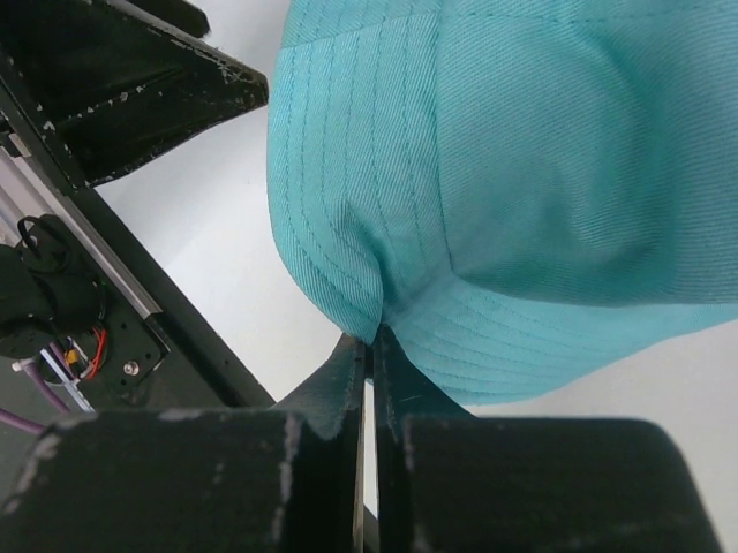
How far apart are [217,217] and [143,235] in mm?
87

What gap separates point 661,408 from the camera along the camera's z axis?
375 mm

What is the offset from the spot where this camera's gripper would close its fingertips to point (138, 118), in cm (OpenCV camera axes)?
(-8.8, -7.4, 2.4)

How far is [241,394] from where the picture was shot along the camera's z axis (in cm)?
45.0

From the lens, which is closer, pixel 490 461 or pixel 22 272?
pixel 490 461

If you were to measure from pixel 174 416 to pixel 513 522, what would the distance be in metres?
0.03

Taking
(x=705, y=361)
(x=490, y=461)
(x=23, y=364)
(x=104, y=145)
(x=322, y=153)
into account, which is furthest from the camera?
(x=23, y=364)

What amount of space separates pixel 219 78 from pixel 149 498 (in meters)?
0.18

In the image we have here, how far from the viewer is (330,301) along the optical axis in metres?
0.13

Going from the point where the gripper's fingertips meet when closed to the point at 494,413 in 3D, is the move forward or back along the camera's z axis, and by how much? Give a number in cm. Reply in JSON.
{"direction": "forward", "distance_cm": 24.9}

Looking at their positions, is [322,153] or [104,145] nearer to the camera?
[322,153]

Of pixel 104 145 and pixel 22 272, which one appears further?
pixel 22 272

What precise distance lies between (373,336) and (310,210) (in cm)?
4.4

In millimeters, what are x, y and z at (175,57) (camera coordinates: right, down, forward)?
(-73, -79, 170)

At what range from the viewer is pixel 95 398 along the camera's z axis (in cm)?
47.2

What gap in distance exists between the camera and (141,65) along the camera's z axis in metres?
0.17

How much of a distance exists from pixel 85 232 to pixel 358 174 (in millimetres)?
449

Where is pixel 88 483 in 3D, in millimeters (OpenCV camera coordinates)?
(-20, 15, 32)

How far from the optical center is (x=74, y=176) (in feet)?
0.55

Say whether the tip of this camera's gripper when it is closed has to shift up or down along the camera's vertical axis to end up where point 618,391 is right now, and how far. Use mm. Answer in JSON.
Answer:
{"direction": "down", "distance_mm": 89}

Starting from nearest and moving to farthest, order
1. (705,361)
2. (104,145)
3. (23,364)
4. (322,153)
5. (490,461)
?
(490,461) < (322,153) < (104,145) < (705,361) < (23,364)

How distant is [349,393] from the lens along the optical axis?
0.09 meters

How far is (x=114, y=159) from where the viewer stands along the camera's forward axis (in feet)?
0.57

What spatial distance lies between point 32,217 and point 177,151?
180 mm

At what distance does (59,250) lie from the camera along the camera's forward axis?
0.47m

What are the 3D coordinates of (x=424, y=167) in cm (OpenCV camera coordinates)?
(1.7, -3.3, 15.0)

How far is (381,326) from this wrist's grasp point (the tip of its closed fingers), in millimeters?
13
